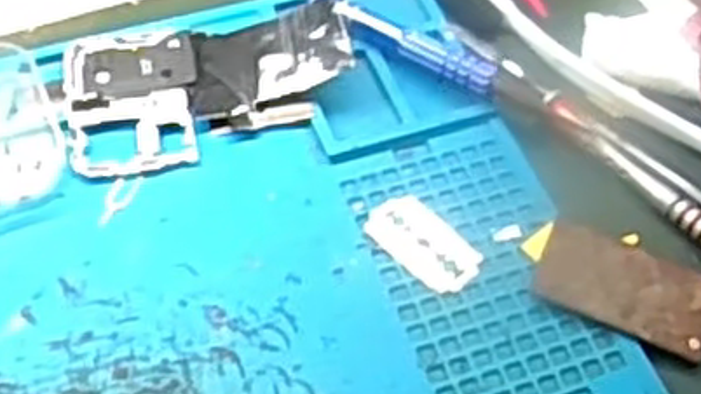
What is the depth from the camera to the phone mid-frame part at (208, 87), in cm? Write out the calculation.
Edges: (64, 116), (356, 61)
True size across the view ≈ 11.3 cm
Size in pixels = √((356 − 64)² + (116 − 61)²) = 297 px
Focal length ≈ 1170 px
Distance = focal length × true size / size in pixels = 1170 × 11.3 / 297 = 44.5 cm
